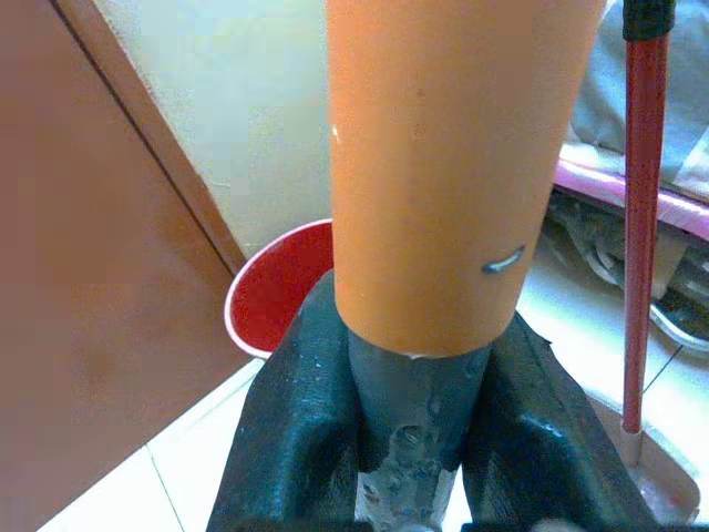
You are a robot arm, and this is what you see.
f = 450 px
Estimate how far from the lens the orange broom handle seen at <454, 167> is. Answer in inches. Answer in JSON.
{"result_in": 2.0}
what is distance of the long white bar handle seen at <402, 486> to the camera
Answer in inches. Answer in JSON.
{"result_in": null}
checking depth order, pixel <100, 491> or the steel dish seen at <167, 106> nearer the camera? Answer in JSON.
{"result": null}
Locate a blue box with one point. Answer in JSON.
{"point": null}
